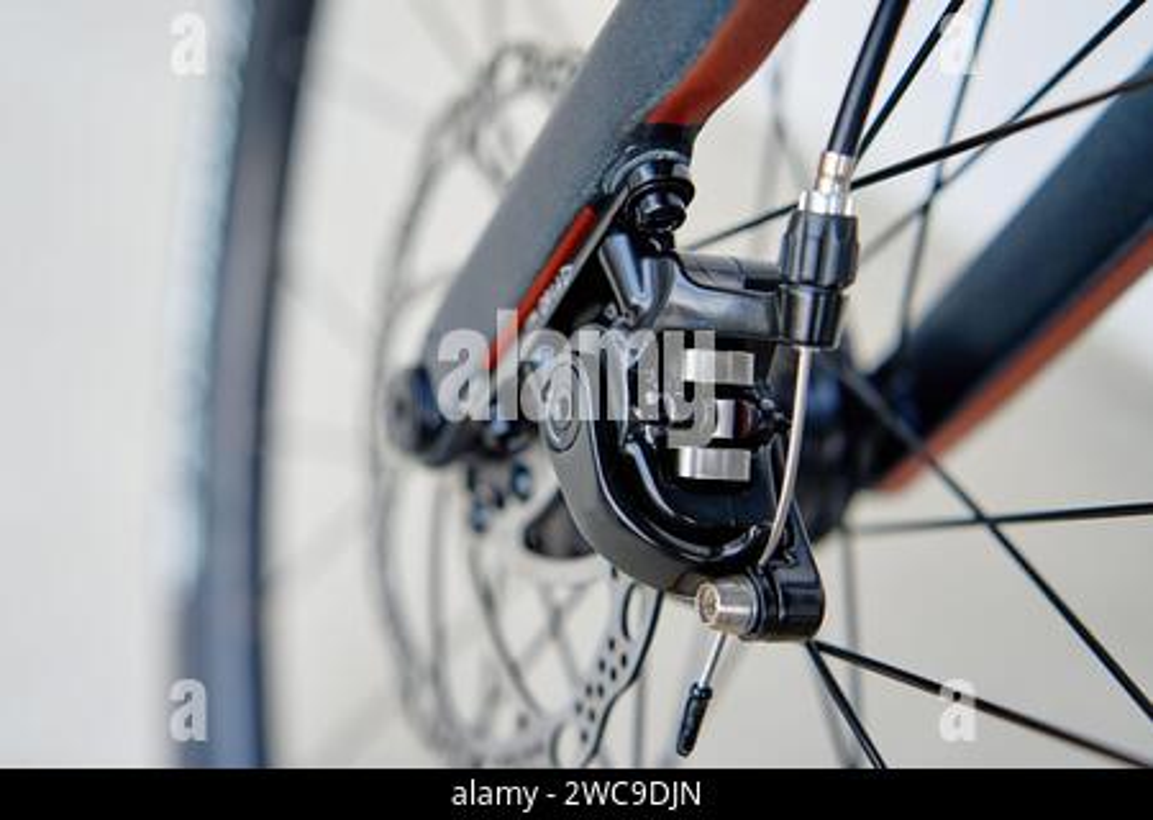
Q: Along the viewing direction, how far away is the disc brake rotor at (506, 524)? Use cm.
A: approximately 46.2 cm
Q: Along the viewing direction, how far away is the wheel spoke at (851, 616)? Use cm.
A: approximately 47.0 cm
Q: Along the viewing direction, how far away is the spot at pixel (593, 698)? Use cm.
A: approximately 41.2 cm
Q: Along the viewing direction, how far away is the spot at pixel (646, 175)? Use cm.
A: approximately 36.3 cm
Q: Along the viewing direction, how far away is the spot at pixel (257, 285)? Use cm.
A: approximately 63.1 cm
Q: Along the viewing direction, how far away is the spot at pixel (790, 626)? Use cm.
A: approximately 35.7 cm
